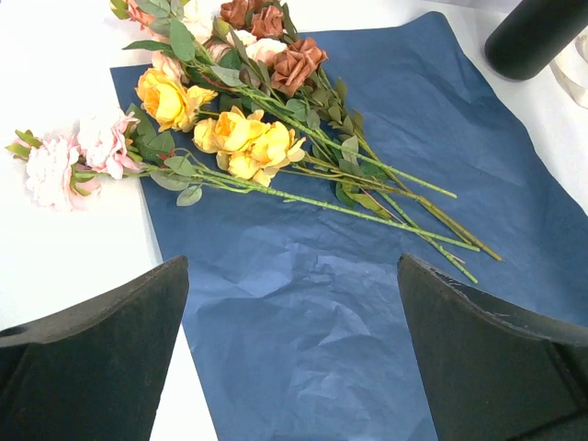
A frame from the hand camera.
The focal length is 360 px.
Query: If the gripper travels 98 millimeters the way it's pointing, do its fingertips stop short of the point level with the blue paper at pixel (297, 331)? True or false?
Result: false
Query: in this photo, which way does the yellow rose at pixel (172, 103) have to slide to end up at the blue paper at pixel (297, 331): right or left?
Result: right
Query: In this photo, would you say the yellow rose is down or up from the blue paper at pixel (297, 331)?
Result: up
Query: Would the gripper fingertips overshoot the yellow rose given a forward move of 400 millimeters? True or false?
Result: true
